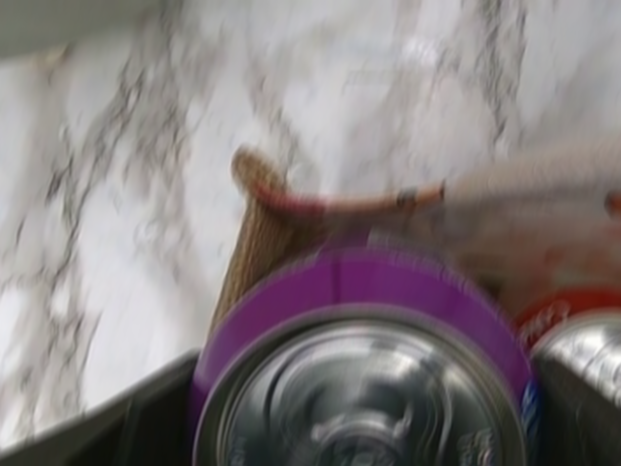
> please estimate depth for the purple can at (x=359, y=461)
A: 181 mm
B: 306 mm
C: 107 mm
C: 107 mm
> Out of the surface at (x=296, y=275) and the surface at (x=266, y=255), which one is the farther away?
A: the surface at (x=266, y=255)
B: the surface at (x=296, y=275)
A: the surface at (x=266, y=255)
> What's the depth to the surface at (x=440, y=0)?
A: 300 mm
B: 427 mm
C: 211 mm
A: 300 mm
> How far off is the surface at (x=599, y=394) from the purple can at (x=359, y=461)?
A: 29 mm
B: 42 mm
B: 42 mm
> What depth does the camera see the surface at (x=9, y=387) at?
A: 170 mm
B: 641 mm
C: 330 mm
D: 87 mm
C: 330 mm
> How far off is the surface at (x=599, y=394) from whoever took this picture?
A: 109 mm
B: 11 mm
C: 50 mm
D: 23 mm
A: 109 mm
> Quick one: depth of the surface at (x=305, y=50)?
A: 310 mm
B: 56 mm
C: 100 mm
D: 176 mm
A: 310 mm
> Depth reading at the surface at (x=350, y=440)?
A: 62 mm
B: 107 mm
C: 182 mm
B: 107 mm
